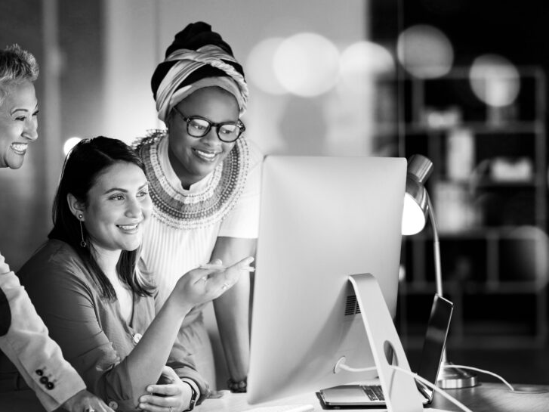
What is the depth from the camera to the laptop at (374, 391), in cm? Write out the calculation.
Edge pixels: (323, 408), (452, 302)
Physical size parallel to the image plane ~ 36.4 cm
Size in pixels = sqrt((452 - 323)**2 + (408 - 302)**2) = 167 px
Focal length ~ 1770 px
Distance from the camera = focal length * physical size / size in pixels = 1770 * 36.4 / 167 = 385.8 cm
